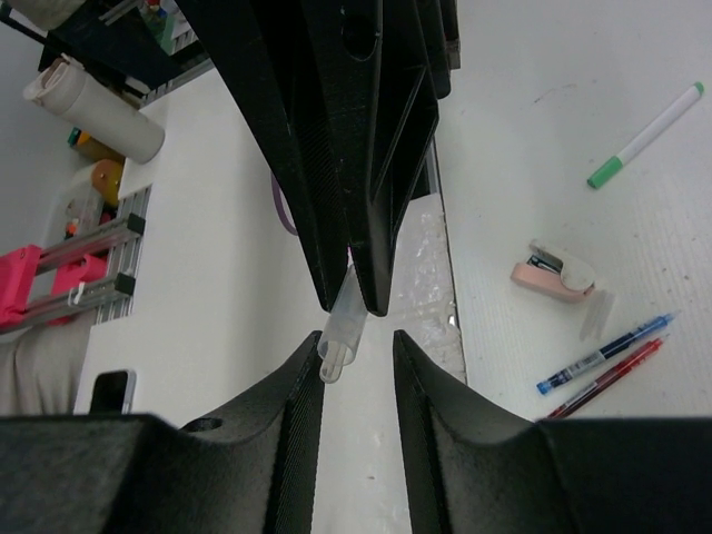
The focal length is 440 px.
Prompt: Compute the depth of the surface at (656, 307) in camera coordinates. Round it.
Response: Depth: 35 centimeters.

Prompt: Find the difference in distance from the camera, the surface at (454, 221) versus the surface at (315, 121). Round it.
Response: Looks like 33 centimeters.

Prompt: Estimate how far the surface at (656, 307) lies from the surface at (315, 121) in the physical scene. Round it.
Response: Straight line: 34 centimeters.

